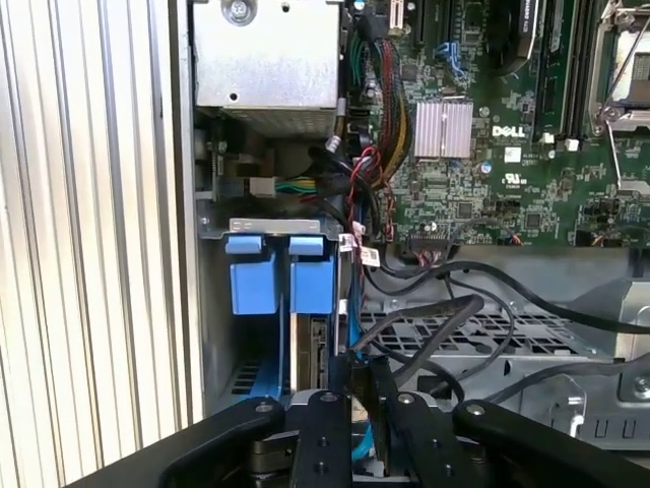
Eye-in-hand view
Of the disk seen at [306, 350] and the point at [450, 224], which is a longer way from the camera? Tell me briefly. I think the point at [450, 224].
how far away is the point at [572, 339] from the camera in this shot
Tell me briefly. It's about 294 mm away.
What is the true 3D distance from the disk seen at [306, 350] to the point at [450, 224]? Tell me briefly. It comes to 181 mm.
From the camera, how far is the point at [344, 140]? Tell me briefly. 311 mm, roughly.
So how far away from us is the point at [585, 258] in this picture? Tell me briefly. Looks like 350 mm.
